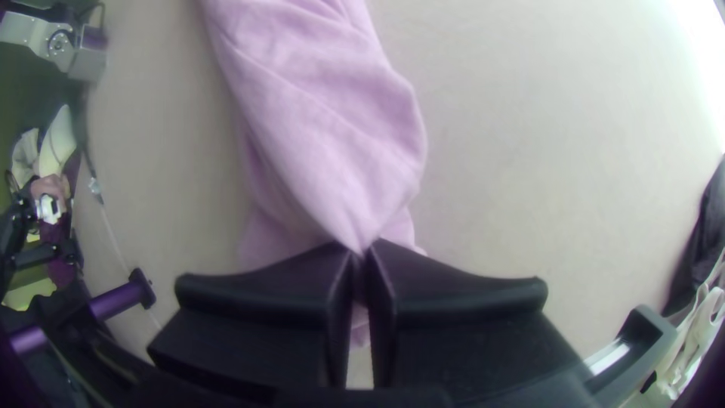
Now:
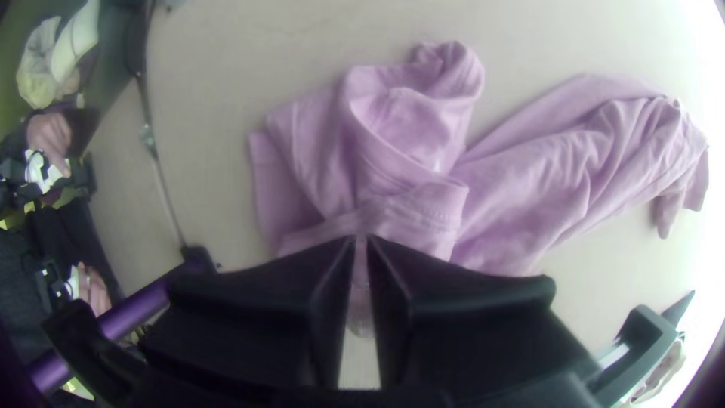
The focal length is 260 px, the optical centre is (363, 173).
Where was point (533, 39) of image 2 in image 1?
out of view
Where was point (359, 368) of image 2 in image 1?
hidden
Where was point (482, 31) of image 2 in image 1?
out of view
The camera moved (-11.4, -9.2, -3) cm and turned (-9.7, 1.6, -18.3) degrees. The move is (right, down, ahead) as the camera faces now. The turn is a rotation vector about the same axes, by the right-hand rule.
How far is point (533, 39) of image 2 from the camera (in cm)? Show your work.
Match in image 1: out of view, so can't triangulate
Depth by eye ≈ 14.1 cm
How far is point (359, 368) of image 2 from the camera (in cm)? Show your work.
Match in image 1: hidden, so can't triangulate
Depth by eye ≈ 22.4 cm
